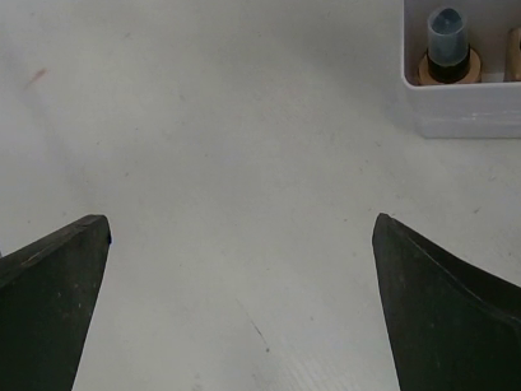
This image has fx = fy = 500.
**how far to the box at column 491, row 115 from the fingertips**
20.3cm

**What forward advance puts the fingertips level with the grey-capped beige bottle at column 447, row 45?**
13.0cm

**The grey-capped beige bottle at column 447, row 45, left of the hand or right of it?**
right

